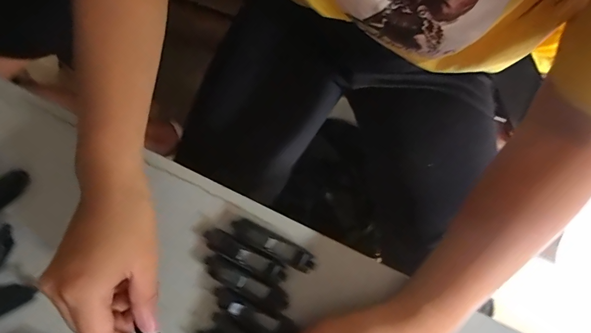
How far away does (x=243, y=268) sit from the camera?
0.295m

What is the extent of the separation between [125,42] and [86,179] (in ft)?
0.380

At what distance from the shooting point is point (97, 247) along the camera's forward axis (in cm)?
22.6

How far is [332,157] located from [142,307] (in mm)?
407

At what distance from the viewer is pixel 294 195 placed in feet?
2.007

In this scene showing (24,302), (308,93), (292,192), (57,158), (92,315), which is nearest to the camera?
(92,315)

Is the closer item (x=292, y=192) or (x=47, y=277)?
(x=47, y=277)

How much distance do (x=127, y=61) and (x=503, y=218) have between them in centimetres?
30.8

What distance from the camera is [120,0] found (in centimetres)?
29.7

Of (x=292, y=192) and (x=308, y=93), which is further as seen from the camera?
(x=292, y=192)

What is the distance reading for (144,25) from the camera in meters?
0.306

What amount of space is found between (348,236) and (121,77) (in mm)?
449

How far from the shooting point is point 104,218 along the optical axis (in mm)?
234

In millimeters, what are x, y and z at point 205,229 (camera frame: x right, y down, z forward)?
(-76, 54, 307)

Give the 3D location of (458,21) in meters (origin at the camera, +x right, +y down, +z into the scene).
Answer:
(0.124, -0.111, 0.277)

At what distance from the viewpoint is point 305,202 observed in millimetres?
614

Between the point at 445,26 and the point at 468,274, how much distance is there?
7.45 inches

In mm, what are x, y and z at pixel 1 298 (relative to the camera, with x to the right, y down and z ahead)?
(-237, 107, 292)

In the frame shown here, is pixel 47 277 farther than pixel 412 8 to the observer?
No

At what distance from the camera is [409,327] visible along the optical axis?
0.243 meters

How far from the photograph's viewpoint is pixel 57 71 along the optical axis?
723mm

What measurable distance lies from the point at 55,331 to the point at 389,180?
0.393m

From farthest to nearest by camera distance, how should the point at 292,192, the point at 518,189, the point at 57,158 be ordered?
the point at 292,192, the point at 57,158, the point at 518,189
